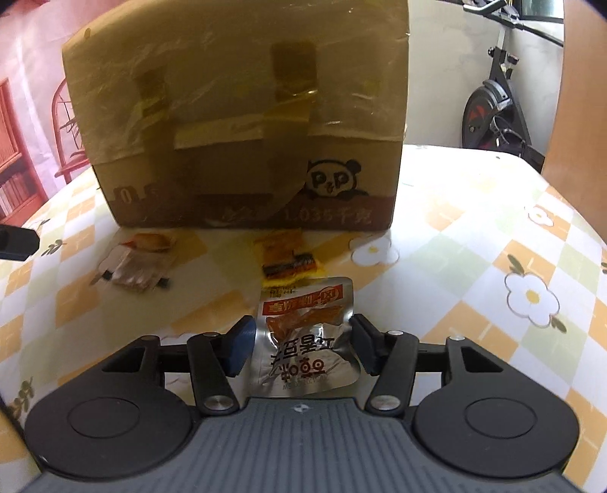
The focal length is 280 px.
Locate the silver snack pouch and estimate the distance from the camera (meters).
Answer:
[305,333], 0.137 meters

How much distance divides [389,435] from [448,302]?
0.505 feet

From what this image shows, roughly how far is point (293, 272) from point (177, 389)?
0.108m

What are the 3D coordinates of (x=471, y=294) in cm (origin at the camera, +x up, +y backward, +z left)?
(-3.1, -17.6, -12.3)

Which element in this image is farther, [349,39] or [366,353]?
[349,39]

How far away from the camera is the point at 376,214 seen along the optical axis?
224 millimetres

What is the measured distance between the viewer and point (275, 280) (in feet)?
0.625

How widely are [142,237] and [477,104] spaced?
1.464 meters

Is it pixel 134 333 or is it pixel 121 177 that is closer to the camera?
pixel 134 333

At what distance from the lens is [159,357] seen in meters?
0.076

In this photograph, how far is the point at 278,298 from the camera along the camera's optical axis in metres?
0.162

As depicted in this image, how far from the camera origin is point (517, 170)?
32.8 cm

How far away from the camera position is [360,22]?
12.7cm

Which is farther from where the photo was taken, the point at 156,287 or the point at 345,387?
the point at 156,287

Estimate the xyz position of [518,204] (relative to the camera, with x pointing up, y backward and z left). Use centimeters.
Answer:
(5.6, -25.9, -25.6)

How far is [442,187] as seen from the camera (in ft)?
0.948

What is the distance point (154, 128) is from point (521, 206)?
1.261 feet

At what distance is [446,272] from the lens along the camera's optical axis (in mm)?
195
